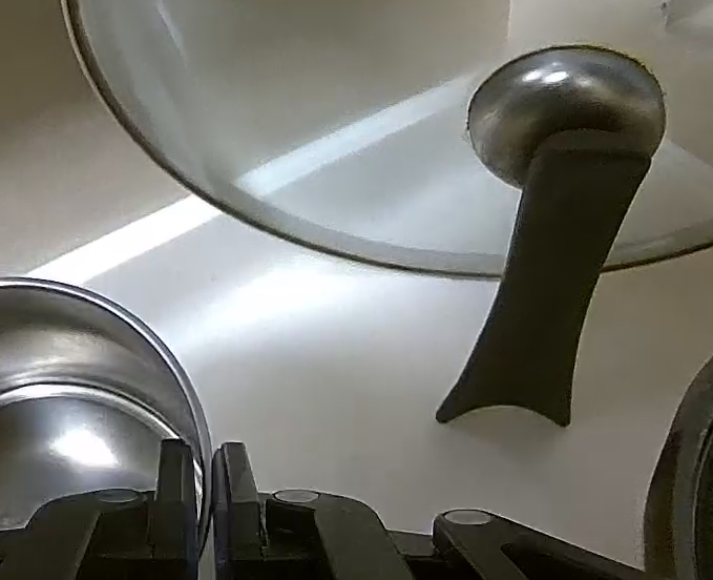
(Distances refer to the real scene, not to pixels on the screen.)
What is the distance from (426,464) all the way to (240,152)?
0.165 meters

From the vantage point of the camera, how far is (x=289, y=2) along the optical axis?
33.7 cm

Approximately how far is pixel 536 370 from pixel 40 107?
223 millimetres

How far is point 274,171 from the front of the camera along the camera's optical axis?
37.5 centimetres

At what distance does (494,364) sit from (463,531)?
227 mm

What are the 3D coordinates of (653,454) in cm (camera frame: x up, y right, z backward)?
(-7.2, 13.6, -32.9)

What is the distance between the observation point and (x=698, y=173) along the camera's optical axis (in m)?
0.389

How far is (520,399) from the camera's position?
0.330 m

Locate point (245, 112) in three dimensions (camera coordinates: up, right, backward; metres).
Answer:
(0.082, -0.050, -0.352)

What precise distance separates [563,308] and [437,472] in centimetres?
9.1

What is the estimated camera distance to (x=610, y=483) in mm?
319

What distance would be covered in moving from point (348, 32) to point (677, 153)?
19.1 centimetres

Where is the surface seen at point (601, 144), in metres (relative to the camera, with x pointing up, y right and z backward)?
(0.041, 0.072, -0.217)

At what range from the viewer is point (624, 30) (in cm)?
39.6

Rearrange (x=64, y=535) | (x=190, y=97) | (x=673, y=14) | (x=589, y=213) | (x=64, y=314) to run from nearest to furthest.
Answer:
(x=64, y=535) < (x=64, y=314) < (x=589, y=213) < (x=190, y=97) < (x=673, y=14)

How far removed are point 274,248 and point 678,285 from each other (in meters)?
0.221

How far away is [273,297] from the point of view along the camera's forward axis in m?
0.392

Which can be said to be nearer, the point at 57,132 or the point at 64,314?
the point at 64,314

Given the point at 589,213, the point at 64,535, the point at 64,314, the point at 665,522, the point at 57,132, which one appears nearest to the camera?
the point at 64,535

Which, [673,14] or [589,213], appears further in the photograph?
[673,14]

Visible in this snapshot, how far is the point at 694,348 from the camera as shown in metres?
0.373

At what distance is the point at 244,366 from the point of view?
1.181ft

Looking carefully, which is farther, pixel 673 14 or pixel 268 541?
pixel 673 14
